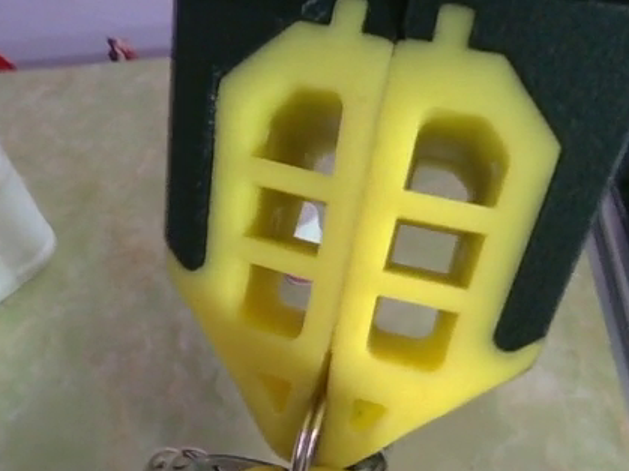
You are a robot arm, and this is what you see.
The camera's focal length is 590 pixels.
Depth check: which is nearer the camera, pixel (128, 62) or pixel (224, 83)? The closer one is pixel (224, 83).
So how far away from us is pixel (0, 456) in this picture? I'd say 0.316 m.
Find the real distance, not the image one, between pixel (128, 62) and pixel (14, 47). I get 0.192 m.
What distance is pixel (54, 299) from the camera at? Estimated at 0.405 m.
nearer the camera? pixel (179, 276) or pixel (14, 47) It's pixel (179, 276).
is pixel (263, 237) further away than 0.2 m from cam No
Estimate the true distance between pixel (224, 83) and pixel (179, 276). It's about 0.028 m.
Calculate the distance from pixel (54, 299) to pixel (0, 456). I'd say 0.120 m.
